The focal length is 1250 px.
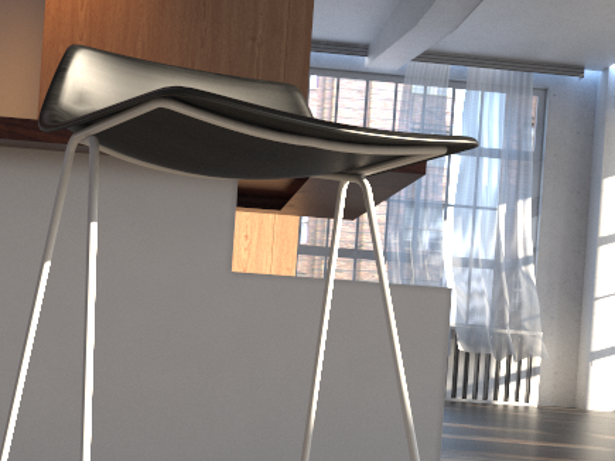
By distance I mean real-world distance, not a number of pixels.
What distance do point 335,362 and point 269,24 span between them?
249 cm

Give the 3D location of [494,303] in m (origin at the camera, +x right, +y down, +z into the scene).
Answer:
(2.10, 0.82, 14.10)

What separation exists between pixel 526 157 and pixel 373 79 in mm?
1986

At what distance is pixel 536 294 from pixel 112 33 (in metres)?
9.85

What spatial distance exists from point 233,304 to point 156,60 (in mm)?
2354

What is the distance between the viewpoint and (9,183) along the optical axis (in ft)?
9.67

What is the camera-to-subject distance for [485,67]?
14.7m

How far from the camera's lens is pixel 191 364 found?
2958 mm

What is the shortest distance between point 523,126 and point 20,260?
1221 cm

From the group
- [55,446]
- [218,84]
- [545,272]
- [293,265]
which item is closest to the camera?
[218,84]

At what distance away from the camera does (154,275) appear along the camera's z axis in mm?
2966

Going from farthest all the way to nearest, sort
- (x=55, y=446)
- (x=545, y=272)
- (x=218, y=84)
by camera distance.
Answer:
(x=545, y=272) > (x=55, y=446) > (x=218, y=84)

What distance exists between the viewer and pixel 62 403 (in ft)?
9.57

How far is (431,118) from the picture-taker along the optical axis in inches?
576

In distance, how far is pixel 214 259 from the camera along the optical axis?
2.99 metres

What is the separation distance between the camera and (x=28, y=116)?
5.61 metres

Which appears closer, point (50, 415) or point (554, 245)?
point (50, 415)

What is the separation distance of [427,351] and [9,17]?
330 centimetres

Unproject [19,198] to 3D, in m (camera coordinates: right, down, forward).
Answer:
(-0.68, -0.07, 2.95)

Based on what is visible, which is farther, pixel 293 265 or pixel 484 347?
pixel 484 347

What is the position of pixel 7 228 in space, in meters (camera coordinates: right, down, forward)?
(-0.70, 0.00, 2.94)

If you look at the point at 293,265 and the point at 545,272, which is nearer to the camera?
the point at 293,265

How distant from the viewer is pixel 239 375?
2.97 metres
